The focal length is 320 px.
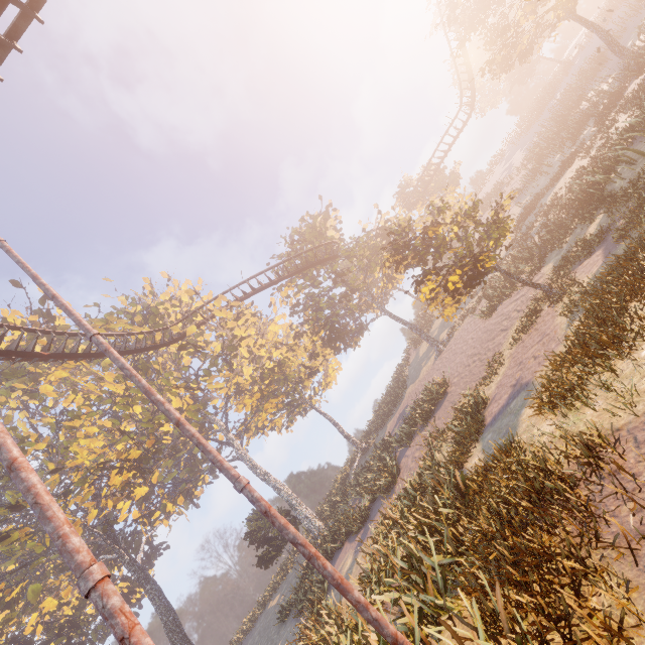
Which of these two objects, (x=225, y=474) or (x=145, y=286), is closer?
(x=225, y=474)

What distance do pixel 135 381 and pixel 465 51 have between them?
4718 cm

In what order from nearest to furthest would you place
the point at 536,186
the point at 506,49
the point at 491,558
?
the point at 491,558 < the point at 506,49 < the point at 536,186

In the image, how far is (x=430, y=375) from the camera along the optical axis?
1115 inches

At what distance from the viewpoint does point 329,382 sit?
131ft

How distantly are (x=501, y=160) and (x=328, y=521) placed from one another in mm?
59430

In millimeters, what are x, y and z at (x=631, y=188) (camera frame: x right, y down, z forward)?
(11120, -4807, 11609)

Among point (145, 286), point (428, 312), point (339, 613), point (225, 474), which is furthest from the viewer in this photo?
point (428, 312)

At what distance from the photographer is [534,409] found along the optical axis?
24.7 feet

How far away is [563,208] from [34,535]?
41590 millimetres

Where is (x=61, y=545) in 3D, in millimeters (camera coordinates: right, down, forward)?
(-2239, 1918, 2771)

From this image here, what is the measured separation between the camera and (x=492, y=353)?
17250 mm

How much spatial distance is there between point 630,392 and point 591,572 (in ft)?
10.1

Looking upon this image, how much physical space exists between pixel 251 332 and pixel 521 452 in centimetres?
3425

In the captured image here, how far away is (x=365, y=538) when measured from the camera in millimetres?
17141

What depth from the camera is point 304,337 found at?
39.5 meters

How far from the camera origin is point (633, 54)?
2169 cm

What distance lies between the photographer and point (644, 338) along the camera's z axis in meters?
5.80

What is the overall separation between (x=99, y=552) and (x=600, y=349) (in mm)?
48447

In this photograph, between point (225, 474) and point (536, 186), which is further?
point (536, 186)

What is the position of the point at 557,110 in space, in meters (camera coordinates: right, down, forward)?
(25.95, -23.39, 35.56)

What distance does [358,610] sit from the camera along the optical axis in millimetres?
3867

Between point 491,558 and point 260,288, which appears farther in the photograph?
point 260,288
